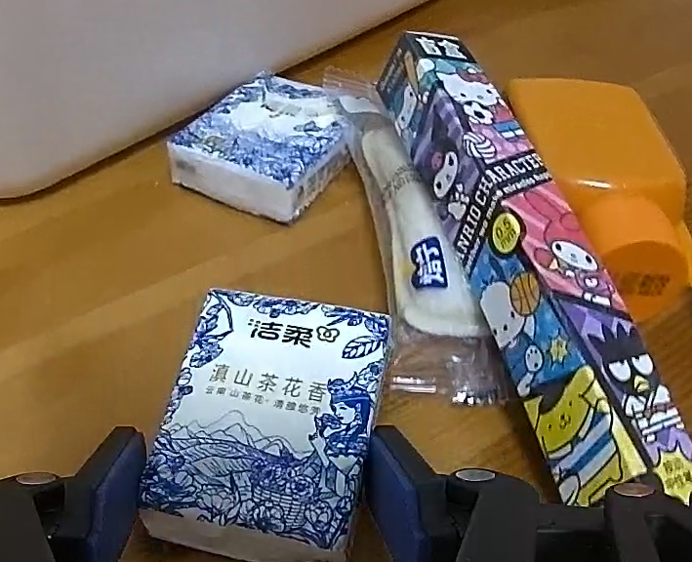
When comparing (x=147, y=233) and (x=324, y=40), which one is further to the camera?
(x=324, y=40)

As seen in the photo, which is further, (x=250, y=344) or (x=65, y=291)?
(x=65, y=291)

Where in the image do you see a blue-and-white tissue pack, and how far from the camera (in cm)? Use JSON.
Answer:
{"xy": [264, 432], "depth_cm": 14.4}

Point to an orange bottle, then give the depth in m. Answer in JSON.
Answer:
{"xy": [611, 179], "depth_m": 0.196}

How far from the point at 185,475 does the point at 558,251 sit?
4.05 inches

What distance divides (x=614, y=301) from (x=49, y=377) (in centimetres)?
15.1

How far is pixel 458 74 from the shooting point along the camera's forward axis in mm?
211

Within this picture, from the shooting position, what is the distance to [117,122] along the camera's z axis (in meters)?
0.238

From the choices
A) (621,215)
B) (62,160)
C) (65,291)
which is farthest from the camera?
(62,160)

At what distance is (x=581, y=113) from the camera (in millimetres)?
219

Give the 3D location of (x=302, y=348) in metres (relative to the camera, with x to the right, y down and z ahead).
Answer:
(-0.009, 0.015, 0.157)

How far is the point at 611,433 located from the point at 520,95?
12.0 cm

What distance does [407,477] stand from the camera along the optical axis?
0.118 meters

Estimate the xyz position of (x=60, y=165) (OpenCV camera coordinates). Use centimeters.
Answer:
(-9.6, -3.9, 23.1)

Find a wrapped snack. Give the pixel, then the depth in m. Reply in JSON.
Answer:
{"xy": [416, 237], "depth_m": 0.206}

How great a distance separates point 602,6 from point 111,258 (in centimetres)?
30.0

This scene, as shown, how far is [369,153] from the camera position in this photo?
9.27 inches

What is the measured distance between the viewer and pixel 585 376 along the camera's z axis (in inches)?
6.11

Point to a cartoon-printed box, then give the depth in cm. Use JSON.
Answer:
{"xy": [533, 266], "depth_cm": 17.0}

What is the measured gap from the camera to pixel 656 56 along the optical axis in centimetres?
33.1

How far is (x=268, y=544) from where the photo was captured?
138 millimetres
